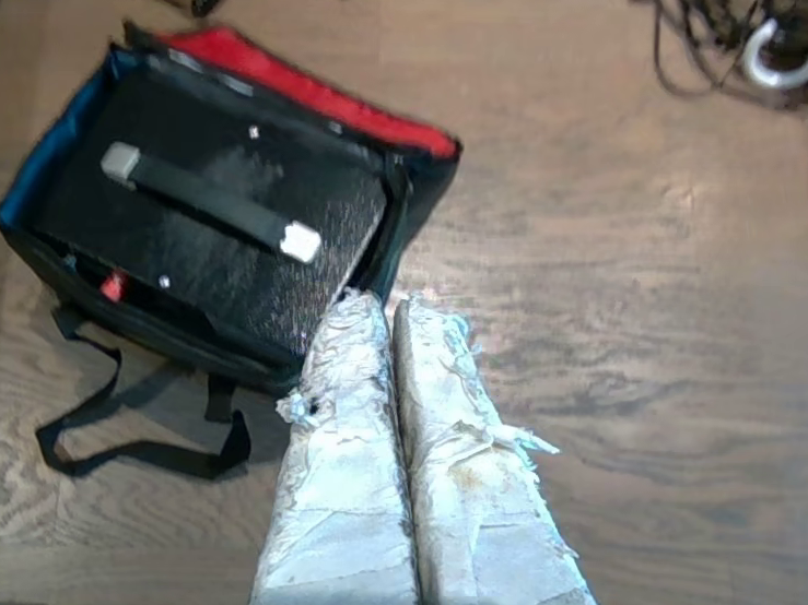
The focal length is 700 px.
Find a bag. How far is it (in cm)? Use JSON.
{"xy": [224, 192], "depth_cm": 53.5}
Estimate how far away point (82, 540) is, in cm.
61.5
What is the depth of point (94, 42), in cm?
73.9
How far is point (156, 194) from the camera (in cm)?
54.1
